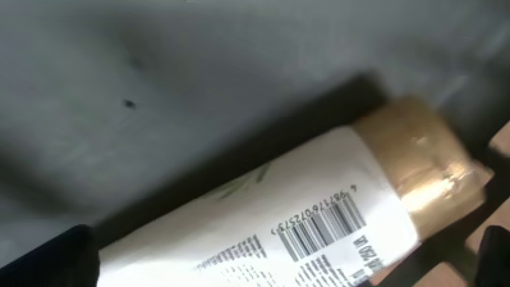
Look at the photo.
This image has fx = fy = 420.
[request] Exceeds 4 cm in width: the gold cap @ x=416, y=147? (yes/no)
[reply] No.
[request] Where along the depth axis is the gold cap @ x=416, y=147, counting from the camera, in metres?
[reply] ~0.129 m.
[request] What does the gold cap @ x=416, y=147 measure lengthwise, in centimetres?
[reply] ~4.2 cm.
